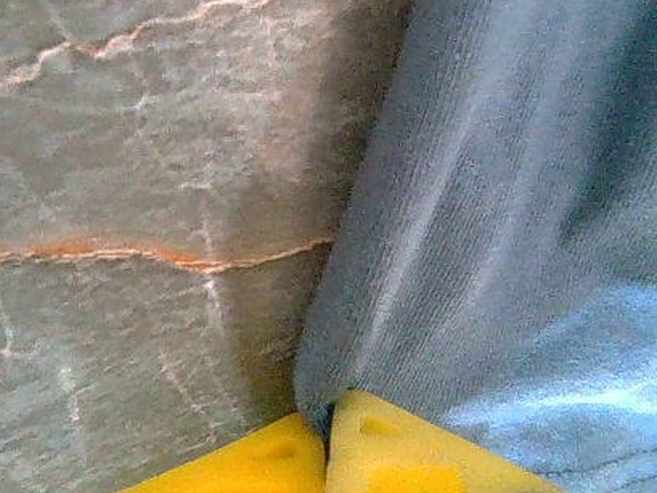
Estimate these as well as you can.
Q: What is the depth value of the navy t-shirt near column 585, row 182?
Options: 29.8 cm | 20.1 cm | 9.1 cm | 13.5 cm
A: 9.1 cm
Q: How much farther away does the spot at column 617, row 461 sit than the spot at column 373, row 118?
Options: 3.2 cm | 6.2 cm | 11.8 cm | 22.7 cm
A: 6.2 cm
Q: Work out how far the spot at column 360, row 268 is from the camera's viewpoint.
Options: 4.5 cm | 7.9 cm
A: 7.9 cm
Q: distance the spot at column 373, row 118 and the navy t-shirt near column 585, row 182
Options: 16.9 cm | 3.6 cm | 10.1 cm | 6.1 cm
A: 3.6 cm
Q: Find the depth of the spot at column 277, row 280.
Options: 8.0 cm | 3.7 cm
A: 8.0 cm
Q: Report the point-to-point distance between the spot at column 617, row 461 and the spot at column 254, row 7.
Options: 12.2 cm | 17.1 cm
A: 12.2 cm
